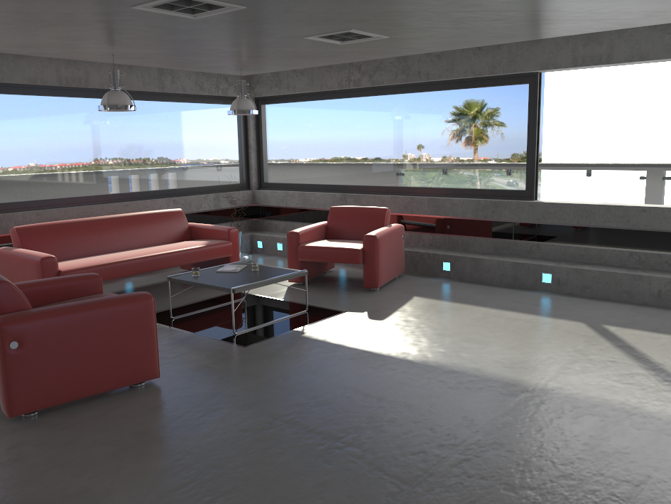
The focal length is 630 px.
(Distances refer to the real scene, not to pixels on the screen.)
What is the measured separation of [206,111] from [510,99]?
4585 millimetres

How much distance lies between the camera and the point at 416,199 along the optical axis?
848cm

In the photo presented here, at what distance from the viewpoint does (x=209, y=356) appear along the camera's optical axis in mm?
5122

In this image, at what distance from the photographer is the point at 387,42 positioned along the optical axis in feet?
20.0

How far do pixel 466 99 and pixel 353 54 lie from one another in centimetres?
189

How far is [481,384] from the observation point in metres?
4.44

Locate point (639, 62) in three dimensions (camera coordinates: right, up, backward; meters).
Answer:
(3.18, 1.98, -6.62)

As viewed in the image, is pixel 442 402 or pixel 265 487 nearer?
pixel 265 487

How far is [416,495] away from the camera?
120 inches

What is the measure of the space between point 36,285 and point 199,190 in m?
4.95

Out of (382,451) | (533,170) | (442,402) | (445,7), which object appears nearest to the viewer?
(382,451)

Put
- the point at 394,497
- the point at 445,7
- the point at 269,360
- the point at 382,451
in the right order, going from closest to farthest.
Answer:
the point at 394,497 → the point at 382,451 → the point at 445,7 → the point at 269,360

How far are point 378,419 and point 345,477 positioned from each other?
2.33 ft

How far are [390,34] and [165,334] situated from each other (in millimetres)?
3395

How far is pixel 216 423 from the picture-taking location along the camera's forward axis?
3.88m

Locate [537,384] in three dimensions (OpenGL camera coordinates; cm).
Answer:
(141, -92, -442)

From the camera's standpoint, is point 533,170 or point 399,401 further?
point 533,170

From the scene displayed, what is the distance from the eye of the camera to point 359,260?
23.5 feet

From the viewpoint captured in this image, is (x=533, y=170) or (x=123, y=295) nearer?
(x=123, y=295)

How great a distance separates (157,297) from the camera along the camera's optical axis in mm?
7182

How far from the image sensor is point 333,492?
3088 mm

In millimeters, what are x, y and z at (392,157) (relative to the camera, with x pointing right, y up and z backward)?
(796, 1324, -8843)

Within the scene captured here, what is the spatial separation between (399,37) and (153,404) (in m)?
3.86
